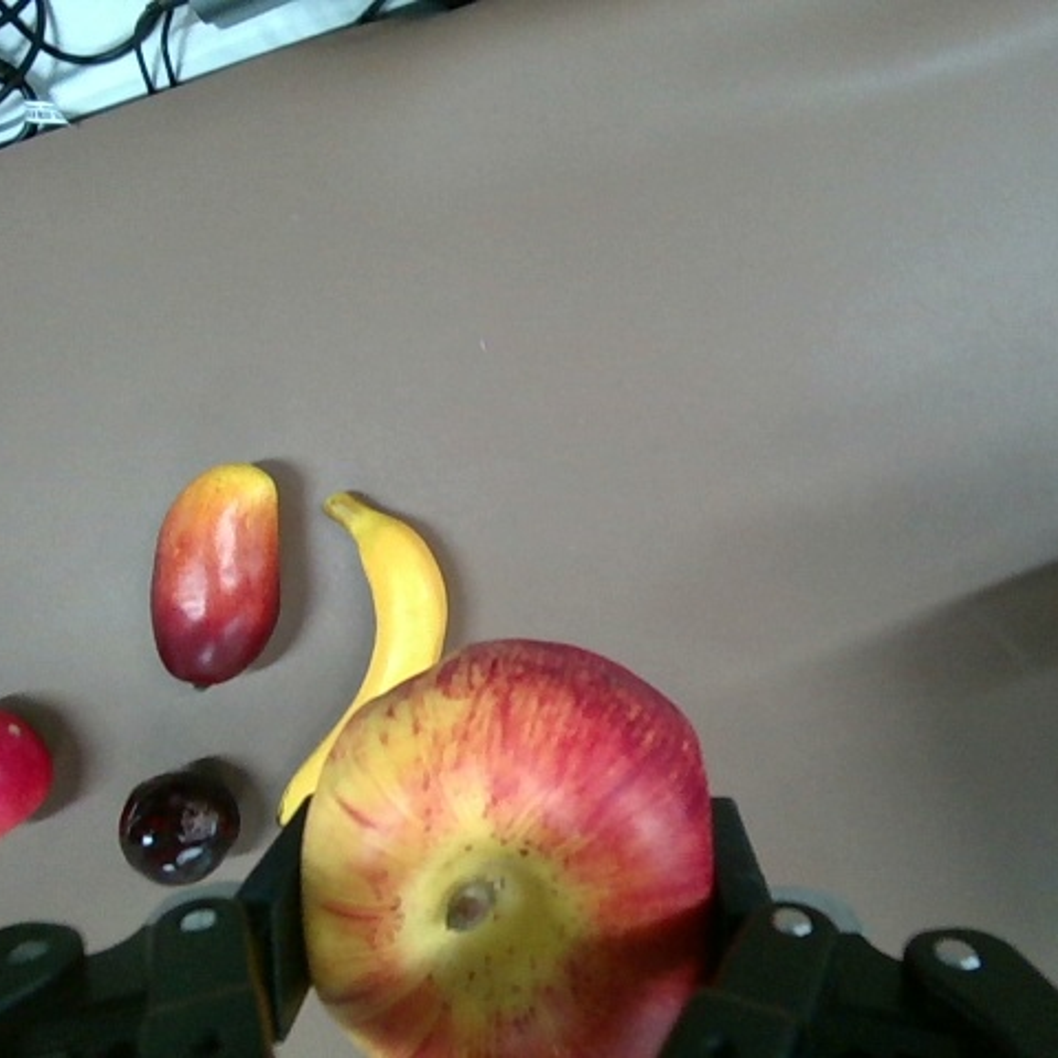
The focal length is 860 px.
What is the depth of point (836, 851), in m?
0.490
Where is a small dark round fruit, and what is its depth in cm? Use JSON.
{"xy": [179, 825], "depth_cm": 45.8}
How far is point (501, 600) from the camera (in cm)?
48.9
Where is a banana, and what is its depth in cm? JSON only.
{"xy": [400, 563], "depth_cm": 45.7}
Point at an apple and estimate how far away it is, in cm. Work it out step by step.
Location: (508, 847)
Endpoints: (303, 848), (710, 848)
Size in the image = 710 - 303 = 407 px
True size: about 6.1 cm
Depth = focal length * true size / size in the image = 860 * 6.1 / 407 = 12.9 cm
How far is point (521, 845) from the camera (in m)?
0.120
